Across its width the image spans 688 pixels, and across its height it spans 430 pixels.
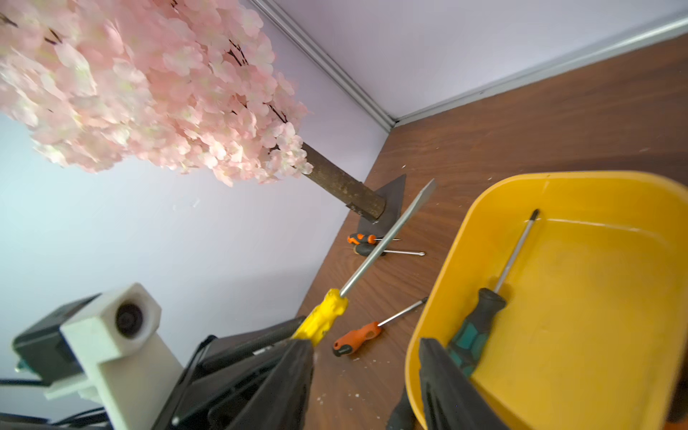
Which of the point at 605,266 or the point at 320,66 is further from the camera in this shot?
the point at 320,66

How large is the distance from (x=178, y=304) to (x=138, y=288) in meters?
0.555

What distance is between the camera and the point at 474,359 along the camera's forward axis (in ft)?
0.789

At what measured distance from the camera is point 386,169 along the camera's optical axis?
65.3 cm

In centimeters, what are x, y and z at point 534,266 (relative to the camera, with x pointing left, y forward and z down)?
(-19.5, 26.3, 5.1)

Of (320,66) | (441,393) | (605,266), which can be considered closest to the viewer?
(441,393)

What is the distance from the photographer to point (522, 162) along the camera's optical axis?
1.123 feet

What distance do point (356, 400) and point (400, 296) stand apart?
6.50 inches

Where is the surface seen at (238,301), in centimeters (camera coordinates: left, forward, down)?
(31.2, 64.5, 21.4)

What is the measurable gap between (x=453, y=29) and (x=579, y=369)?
47.3 centimetres

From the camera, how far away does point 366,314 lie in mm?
451

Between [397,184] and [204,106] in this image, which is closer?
[204,106]

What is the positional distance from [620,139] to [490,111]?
21.3 centimetres

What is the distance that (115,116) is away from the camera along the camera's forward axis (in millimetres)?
234

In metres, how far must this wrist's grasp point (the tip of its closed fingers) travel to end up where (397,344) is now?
0.305

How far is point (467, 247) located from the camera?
0.906ft

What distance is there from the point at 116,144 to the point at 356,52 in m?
0.513

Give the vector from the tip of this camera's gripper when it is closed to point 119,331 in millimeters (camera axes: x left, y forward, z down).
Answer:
(129, 36, 8)

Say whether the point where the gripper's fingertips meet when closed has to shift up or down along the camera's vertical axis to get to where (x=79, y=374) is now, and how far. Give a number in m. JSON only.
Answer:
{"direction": "down", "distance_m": 0.027}

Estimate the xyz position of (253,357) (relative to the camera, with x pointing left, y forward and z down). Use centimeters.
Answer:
(6.6, 15.6, 8.6)

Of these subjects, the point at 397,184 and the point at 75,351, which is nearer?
the point at 75,351

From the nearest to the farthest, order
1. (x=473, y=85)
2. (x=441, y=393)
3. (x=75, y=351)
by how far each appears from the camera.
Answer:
(x=441, y=393) < (x=75, y=351) < (x=473, y=85)

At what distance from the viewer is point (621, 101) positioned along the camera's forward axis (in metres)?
0.276

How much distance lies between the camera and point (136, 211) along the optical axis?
0.540 meters

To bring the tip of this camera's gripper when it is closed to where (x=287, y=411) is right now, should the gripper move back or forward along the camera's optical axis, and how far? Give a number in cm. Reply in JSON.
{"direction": "back", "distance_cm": 2.7}

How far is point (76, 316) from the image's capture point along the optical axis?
12.5 centimetres

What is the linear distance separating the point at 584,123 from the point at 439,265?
0.804ft
